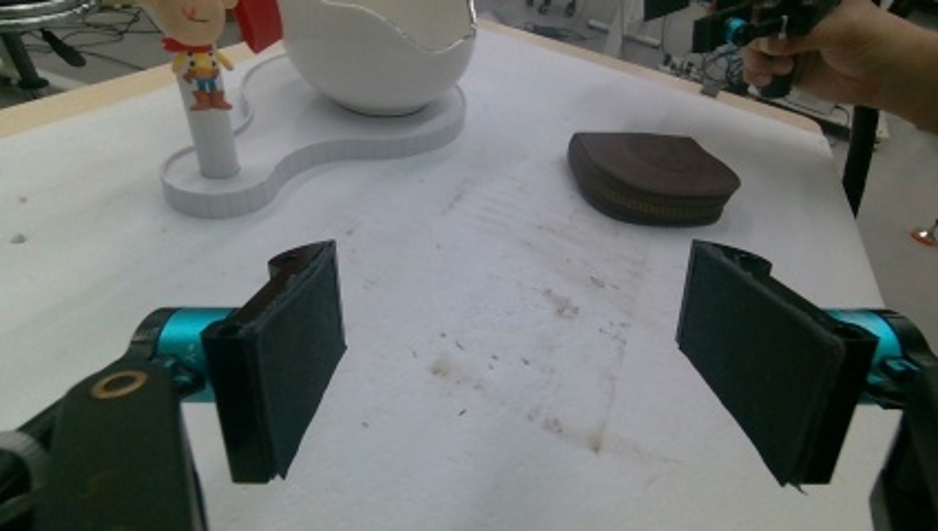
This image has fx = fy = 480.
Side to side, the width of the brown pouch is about 110 millimeters.
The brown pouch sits 303 millimeters from the camera.
